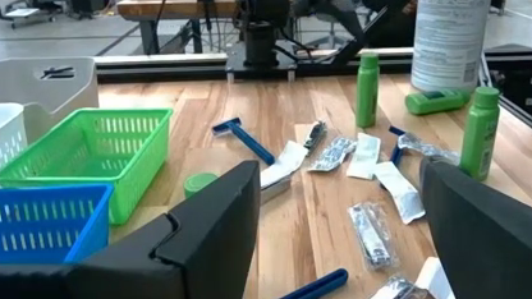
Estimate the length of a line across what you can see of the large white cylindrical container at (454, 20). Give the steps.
Real size ≈ 10.5 cm
Edge pixels: (417, 17), (484, 24)
Size in the image = √((484 - 417)² + (24 - 17)²) = 67 px
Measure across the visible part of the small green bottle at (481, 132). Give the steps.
Real size ≈ 2.9 cm
Edge pixels: (464, 130), (495, 135)
Size in the image = √((495 - 464)² + (135 - 130)²) = 31 px
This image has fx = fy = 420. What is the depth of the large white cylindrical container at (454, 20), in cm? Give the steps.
Distance = focal length · real size / size in the image = 420 · 10.5 / 67 = 65.8 cm
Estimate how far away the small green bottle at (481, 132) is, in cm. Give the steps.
Distance = focal length · real size / size in the image = 420 · 2.9 / 31 = 39.3 cm
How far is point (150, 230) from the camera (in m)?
0.069
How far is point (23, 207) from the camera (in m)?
0.325
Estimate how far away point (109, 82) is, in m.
0.739
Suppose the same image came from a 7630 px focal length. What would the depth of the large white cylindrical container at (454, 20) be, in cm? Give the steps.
Distance = focal length · real size / size in the image = 7630 · 10.5 / 67 = 1195.7 cm
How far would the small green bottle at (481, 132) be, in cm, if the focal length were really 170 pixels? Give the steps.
Distance = focal length · real size / size in the image = 170 · 2.9 / 31 = 15.9 cm
